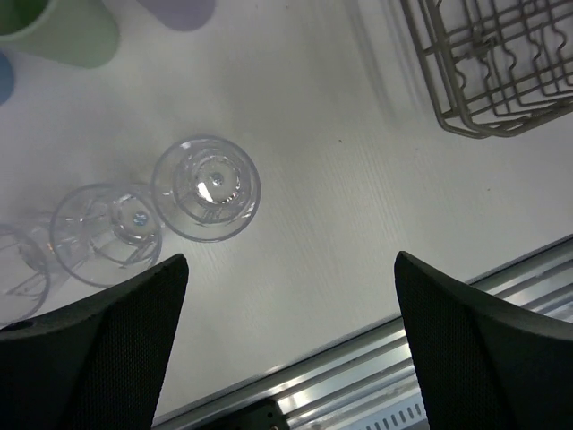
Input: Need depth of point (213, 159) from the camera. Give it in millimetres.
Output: 352
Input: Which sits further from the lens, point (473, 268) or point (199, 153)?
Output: point (473, 268)
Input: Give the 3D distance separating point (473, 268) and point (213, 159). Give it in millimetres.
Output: 317
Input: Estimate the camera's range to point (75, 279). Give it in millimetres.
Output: 359
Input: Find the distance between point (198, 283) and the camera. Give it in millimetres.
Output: 374
